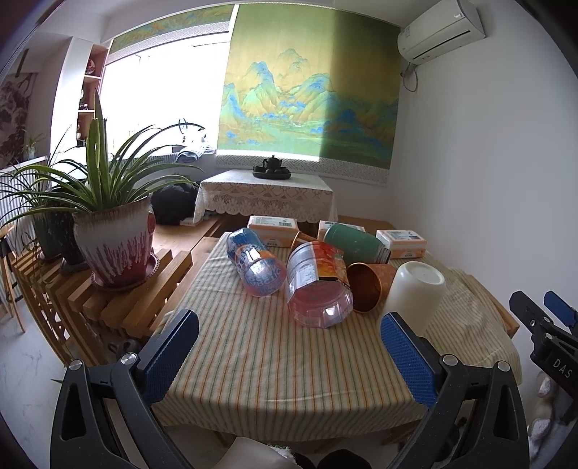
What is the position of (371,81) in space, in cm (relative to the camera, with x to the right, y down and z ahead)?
(67.8, -137.7, 139.4)

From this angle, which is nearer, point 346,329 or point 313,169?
point 346,329

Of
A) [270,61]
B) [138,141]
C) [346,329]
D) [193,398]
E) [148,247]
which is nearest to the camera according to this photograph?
[193,398]

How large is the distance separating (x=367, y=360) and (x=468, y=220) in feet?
3.702

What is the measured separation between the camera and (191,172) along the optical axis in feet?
5.710

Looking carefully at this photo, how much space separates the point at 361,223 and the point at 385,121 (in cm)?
92.0

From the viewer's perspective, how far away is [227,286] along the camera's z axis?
0.343 meters

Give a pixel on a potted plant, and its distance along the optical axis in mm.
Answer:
(115, 238), 259 mm

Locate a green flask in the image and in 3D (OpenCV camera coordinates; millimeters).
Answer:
[356,243], at (120, -5, 399)

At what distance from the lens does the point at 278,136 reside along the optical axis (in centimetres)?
163.7

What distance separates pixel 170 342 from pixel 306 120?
183.5cm

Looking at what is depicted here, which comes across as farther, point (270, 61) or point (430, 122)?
point (270, 61)

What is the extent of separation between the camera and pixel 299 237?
37.8 cm

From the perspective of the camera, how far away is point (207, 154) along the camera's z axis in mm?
1690

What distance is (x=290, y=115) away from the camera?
5.112 ft

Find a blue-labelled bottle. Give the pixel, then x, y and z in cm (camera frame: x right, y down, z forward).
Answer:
(256, 263), at (-4.9, 2.5, 31.3)

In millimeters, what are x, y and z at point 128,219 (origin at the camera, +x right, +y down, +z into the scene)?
(-246, -40, 270)

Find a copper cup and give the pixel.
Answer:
[368,285]

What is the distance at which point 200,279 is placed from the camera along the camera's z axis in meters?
0.350

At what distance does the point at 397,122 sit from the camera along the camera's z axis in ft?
5.033

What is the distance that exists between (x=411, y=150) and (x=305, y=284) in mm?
1767

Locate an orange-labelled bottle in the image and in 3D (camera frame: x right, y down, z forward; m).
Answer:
(317, 285), at (0.031, 0.046, 0.255)
